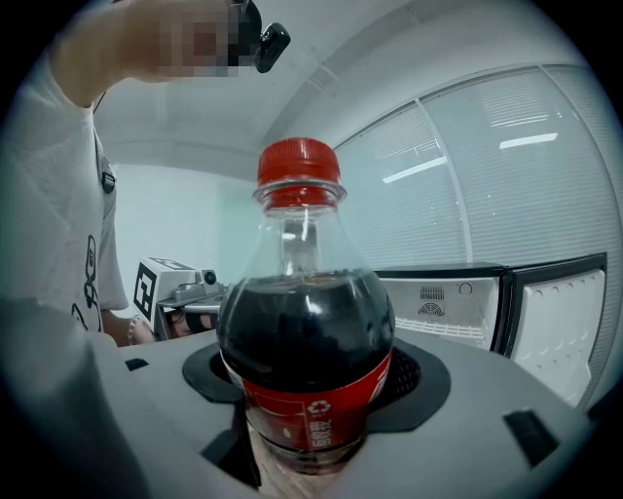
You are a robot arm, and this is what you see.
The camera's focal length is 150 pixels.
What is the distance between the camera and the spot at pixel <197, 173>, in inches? 61.1in
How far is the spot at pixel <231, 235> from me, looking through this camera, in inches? 67.3in
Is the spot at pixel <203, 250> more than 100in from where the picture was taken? no
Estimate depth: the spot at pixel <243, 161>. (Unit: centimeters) 190.4cm
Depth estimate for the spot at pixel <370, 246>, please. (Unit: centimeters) 100.7cm
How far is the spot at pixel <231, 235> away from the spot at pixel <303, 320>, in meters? 1.940m
